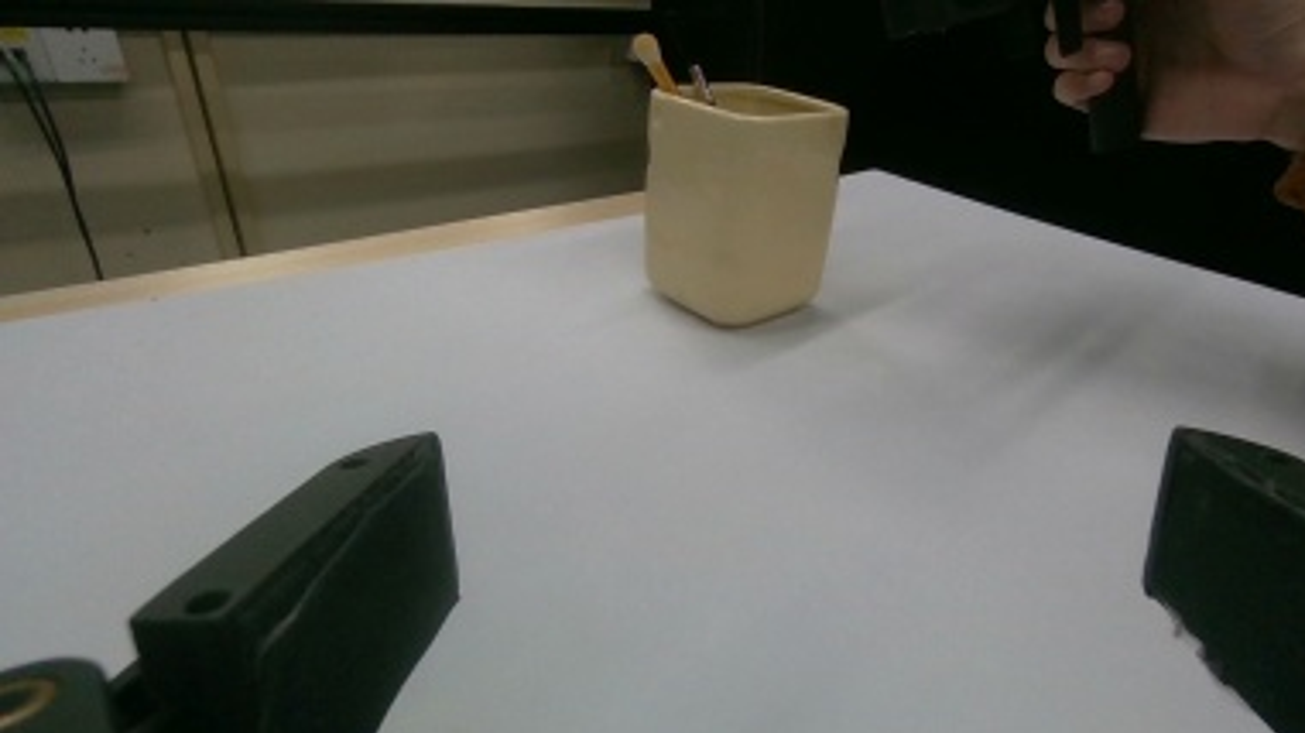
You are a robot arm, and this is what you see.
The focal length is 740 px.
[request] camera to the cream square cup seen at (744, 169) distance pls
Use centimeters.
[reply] It's 34.9cm away.
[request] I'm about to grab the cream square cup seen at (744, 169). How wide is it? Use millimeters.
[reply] I'd say 98mm.
